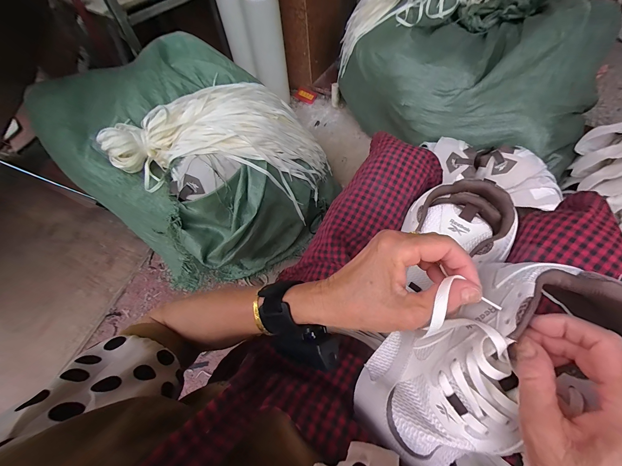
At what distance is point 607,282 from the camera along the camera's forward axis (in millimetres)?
204

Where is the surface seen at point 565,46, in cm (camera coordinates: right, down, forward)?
(56.4, -41.5, 59.4)

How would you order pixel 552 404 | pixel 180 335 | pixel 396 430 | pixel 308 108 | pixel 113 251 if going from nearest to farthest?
pixel 552 404, pixel 396 430, pixel 180 335, pixel 113 251, pixel 308 108

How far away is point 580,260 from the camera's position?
280 millimetres

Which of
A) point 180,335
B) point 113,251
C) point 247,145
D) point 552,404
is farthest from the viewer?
point 113,251

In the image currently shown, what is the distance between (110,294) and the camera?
2.646ft

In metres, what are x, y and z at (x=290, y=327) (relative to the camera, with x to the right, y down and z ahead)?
(-0.021, 0.092, 0.262)

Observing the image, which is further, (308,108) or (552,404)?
(308,108)

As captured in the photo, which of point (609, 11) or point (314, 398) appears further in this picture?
point (609, 11)

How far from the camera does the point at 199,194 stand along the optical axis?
527 mm

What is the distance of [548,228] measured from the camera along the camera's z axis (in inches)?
12.11

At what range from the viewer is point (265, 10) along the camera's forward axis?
0.801 m

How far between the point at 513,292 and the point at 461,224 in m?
0.121

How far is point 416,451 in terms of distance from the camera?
21.9 cm

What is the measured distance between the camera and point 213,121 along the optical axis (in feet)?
1.814

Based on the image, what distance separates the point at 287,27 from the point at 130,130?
0.643m

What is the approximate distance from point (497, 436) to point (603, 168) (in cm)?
67.4

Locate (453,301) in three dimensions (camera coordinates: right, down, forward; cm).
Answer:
(10.9, 5.2, 20.5)

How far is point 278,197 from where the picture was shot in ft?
2.035

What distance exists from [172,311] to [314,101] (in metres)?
0.977

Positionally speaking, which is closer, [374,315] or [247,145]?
[374,315]

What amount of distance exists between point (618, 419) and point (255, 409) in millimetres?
218

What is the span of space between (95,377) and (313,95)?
107.6 cm
